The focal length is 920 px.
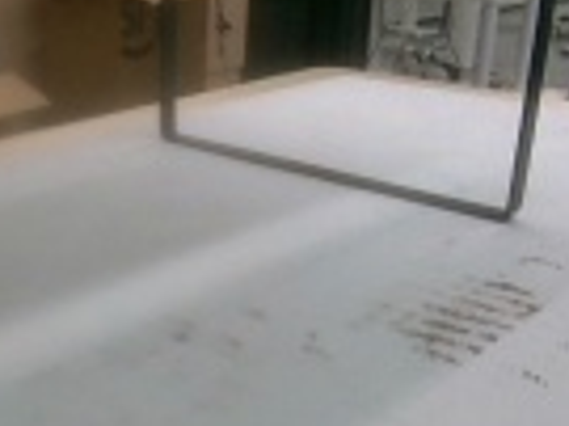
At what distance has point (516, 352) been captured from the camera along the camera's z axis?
31.0cm

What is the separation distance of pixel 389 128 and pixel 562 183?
11.9 centimetres

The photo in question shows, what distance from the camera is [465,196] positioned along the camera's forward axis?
1.506 ft

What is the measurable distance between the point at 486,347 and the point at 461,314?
0.025 m

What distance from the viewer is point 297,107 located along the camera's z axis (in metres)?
0.616

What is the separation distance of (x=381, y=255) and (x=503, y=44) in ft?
9.096

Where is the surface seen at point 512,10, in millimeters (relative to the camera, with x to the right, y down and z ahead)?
(655, -607, 3007)

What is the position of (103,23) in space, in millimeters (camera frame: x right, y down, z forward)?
(-564, -592, 2820)

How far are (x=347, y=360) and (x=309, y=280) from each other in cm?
6.1

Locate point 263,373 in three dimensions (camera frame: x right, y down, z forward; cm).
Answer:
(-0.7, 4.8, 27.9)

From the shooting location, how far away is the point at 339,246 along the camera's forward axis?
1.267ft

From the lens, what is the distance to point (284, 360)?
288 millimetres

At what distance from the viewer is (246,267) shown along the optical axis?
1.168 ft

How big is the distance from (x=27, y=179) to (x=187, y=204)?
0.084 m

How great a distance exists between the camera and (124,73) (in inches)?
114.02

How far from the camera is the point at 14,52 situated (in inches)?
109.15

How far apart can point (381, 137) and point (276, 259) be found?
21.0 cm

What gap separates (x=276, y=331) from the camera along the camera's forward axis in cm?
30.6
